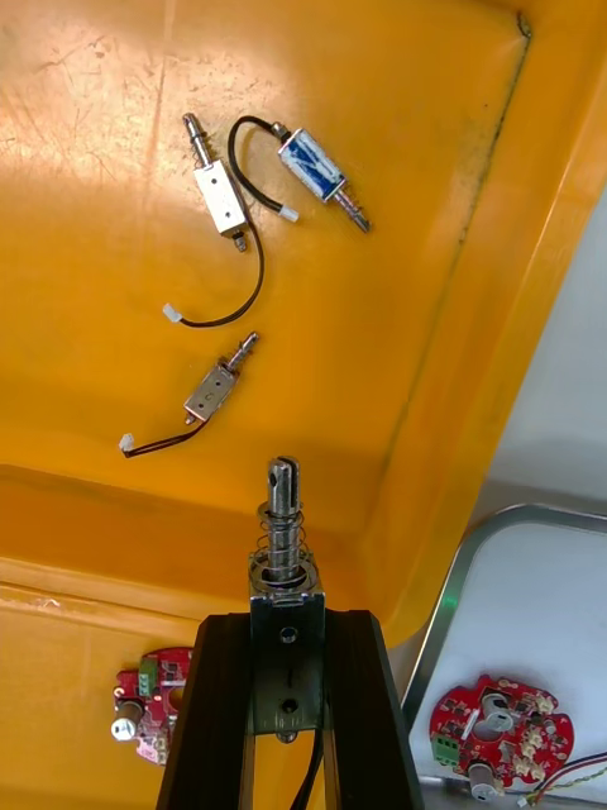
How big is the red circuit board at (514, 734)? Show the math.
Physical size ≈ 9.2 cm
Endpoints: (433, 711), (570, 751)
Size in pixels = sqrt((570 - 433)^2 + (751 - 711)^2) = 143 px
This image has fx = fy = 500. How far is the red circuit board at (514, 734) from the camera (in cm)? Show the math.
Depth = focal length * physical size / size in pixels = 500 * 9.2 / 143 = 32.2 cm
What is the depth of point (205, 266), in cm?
24.4
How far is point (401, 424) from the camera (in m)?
0.272
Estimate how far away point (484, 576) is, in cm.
29.9
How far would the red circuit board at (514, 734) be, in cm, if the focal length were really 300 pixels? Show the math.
Depth = focal length * physical size / size in pixels = 300 * 9.2 / 143 = 19.3 cm
